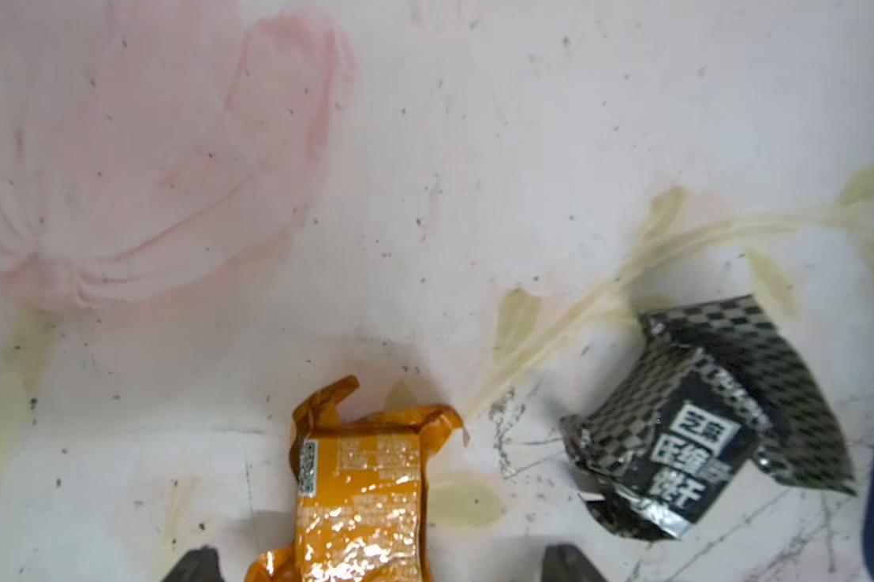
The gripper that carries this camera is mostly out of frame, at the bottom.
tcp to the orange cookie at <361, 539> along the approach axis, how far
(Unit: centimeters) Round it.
3 cm
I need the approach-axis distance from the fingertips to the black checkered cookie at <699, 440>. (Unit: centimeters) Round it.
5 cm
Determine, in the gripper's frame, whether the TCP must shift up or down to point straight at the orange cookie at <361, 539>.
Down
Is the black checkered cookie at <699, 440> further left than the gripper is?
No
